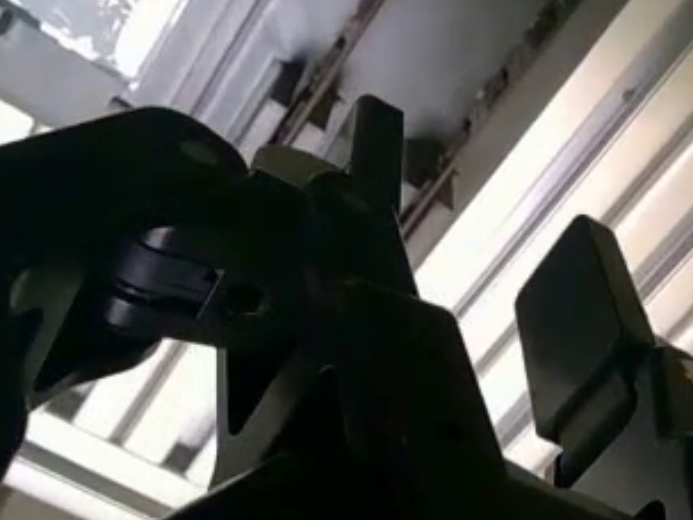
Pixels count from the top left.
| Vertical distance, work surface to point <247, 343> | 129mm |
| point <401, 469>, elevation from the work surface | 160mm |
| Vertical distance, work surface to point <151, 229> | 132mm |
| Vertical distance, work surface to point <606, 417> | 124mm |
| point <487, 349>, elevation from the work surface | 0mm |
